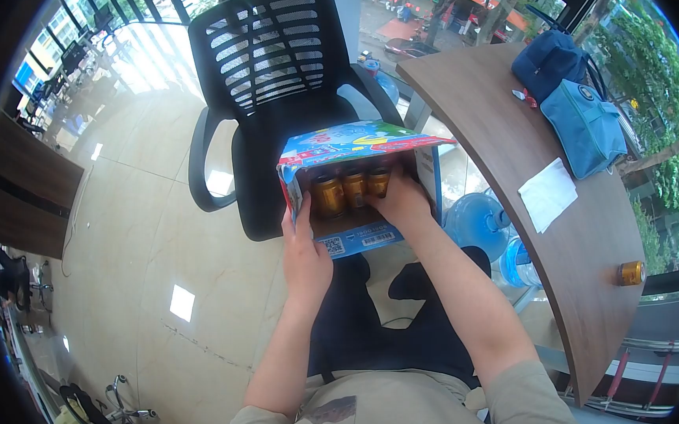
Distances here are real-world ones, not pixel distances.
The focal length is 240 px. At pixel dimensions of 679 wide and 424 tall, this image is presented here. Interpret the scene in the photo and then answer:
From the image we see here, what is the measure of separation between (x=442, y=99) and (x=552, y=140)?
30.0 centimetres

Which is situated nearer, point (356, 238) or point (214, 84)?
point (356, 238)

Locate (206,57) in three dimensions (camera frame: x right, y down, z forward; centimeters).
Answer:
(-38.1, -43.7, 50.3)

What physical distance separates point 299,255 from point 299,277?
3.4 cm

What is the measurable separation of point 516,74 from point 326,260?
63.9 cm

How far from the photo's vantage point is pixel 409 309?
984mm

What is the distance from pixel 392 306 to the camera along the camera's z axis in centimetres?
98.0

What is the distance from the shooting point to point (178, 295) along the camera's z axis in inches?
40.27

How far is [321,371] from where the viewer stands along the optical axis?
0.416m

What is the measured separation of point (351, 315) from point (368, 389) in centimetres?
18.8

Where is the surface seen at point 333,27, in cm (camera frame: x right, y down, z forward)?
(-2.5, -52.2, 53.8)

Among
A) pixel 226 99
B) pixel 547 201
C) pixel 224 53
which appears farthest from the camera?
pixel 226 99

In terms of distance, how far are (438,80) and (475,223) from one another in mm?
529

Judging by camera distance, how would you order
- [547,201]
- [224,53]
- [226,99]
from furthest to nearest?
[226,99], [224,53], [547,201]

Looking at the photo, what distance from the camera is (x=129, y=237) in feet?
3.655

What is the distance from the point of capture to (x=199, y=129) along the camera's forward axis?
1.999 feet

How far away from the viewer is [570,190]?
0.348 m

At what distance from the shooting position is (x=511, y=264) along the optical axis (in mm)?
932

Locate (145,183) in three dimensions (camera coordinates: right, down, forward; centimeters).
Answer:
(-126.0, -19.6, 118.5)

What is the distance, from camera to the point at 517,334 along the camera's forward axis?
23.2cm

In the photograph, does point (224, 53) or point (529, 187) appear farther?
point (224, 53)

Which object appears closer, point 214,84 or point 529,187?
point 529,187

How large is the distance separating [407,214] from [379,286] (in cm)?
66.7
